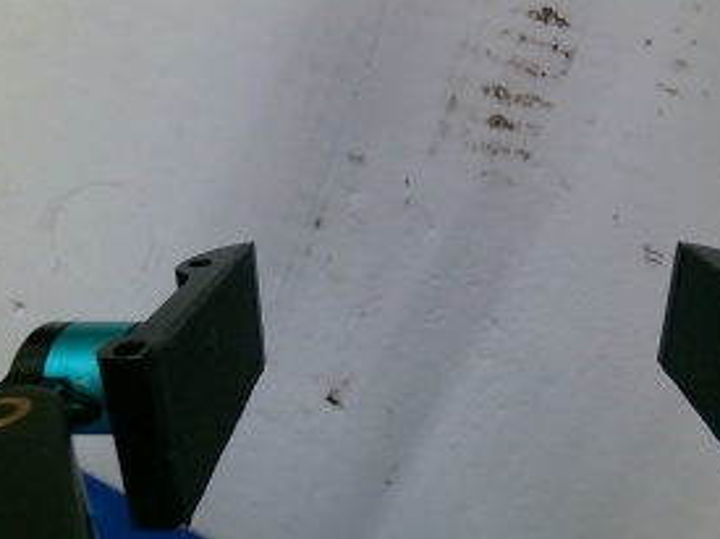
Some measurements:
Q: How far into the scene is the spot at (11,286), counting from the camera? A rough figure will do.
A: 11 in.
Q: How far does the spot at (268,176) lie from the point of view of this shot? A rough figure will do.
A: About 10 in from the camera.
Q: Next, the distance between the spot at (268,176) and the spot at (454,168). A rough figure will do.
A: That's roughly 3 in.
Q: Can you measure the spot at (511,116) to the spot at (422,221)? A rough figure will do.
A: Roughly 2 in in a straight line.
Q: Say whether the spot at (514,249) is located less than 3.8 in from the camera that shot this. True or false?
A: False.
Q: From where this photo was taken, how far away is the spot at (511,116)? A rough figure will do.
A: Somewhere near 9 in.
